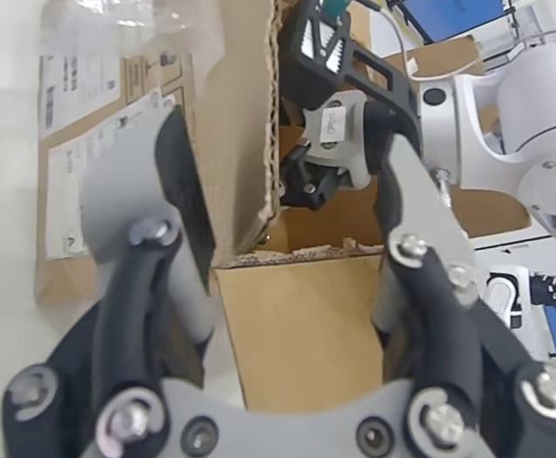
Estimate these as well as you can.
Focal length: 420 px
Work out how far the surface at (492, 163) is from the camera's viewpoint. Report lengths in centimetres.
=> 25.0 centimeters
Work out how much farther the surface at (517, 292) lies from the camera than the surface at (327, 321) does. Report lengths in centimetres.
=> 188.5 centimeters
Range to the surface at (312, 192) (centimetres)?
=> 29.8 centimeters
Compare the depth of the surface at (25, 238) and the surface at (316, 103). Which is farther?
=> the surface at (25, 238)
